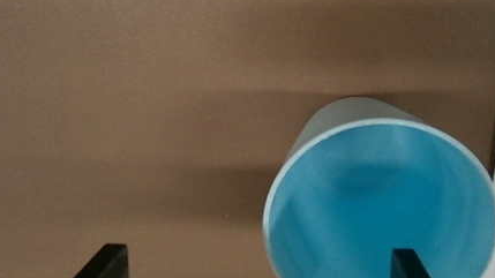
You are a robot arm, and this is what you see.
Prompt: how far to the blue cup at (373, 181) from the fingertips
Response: about 8.5 cm

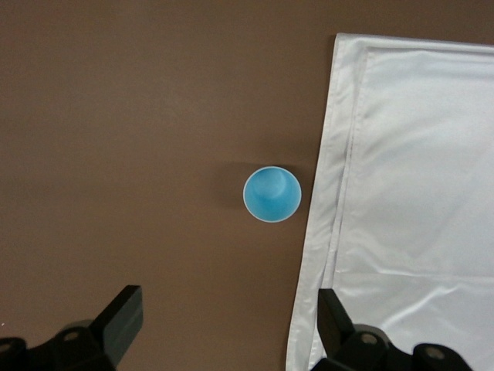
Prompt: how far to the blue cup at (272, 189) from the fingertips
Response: about 32.0 cm

